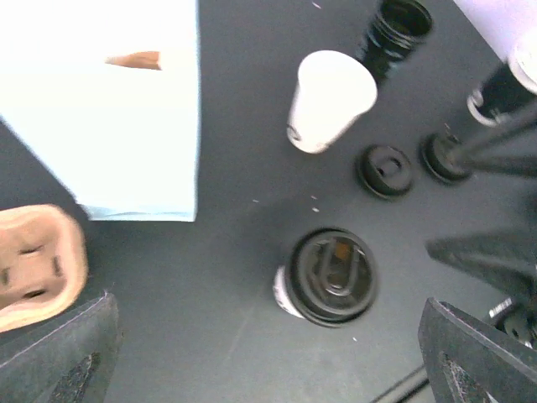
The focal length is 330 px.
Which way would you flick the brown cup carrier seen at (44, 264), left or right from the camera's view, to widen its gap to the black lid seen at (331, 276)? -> Left.
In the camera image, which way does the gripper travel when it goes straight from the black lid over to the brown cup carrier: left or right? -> Left.
